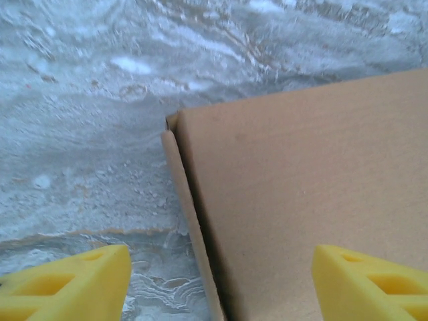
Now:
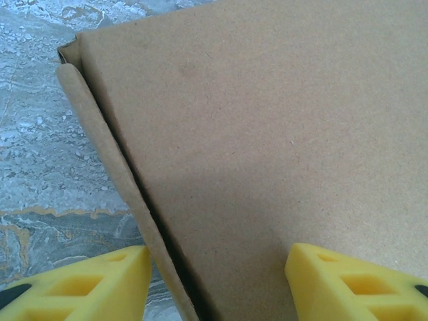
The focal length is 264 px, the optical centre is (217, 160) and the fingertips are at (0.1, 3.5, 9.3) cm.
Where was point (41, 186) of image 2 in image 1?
[113, 214]
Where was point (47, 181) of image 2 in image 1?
[117, 210]
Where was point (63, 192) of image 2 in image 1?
[128, 217]
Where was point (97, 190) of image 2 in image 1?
[150, 215]
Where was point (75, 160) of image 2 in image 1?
[134, 194]
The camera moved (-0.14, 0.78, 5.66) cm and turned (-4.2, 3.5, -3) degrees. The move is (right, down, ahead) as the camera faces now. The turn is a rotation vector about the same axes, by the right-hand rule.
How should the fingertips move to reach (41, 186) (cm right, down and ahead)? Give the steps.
Same point in image 1: (113, 214)
Lens distortion: small
Corrected for the turn = (113, 214) rotated by (4.2, -3.5, 3) degrees = (93, 189)
Disparity in x = 93 − 41 = 52 px
Pixels from centre = 93 − 217 = -124 px
Depth = (focal length × move right − pixels from centre × move ahead) / disparity = (264 × (-0.14) − (-124) × 5.66) / 52 = (-36.96 − (-701.84)) / 52 = 664.88 / 52 = 12.8 cm
Right of the camera = (x − centre x) × depth / focal length = (41 − 217) × 12.8 / 264 = -8.5 cm
Down from the camera = (y − centre y) × depth / focal length = (186 − 160) × 12.8 / 264 = 1.3 cm
From the fingertips = (right, down, depth) − fingertips = (-8.5, 1.3, 12.8) − (0.1, 3.5, 9.3) = (-8.6, -2.2, 3.5) cm
Would closing now pinch that exact spot? no
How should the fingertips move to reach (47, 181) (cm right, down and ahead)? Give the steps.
Same point in image 1: (117, 210)
Lens distortion: small
Corrected for the turn = (117, 210) rotated by (4.2, -3.5, 3) degrees = (97, 185)
Disparity in x = 97 − 47 = 50 px
Pixels from centre = 97 − 217 = -120 px
Depth = (focal length × move right − pixels from centre × move ahead) / disparity = (264 × (-0.14) − (-120) × 5.66) / 50 = (-36.96 − (-679.2)) / 50 = 642.24 / 50 = 12.8 cm
Right of the camera ≈ -8.4 cm
Down from the camera ≈ 1.0 cm
From the fingertips = (right, down, depth) − fingertips = (-8.4, 1.0, 12.8) − (0.1, 3.5, 9.3) = (-8.5, -2.5, 3.5) cm
Would closing now pinch that exact spot? no
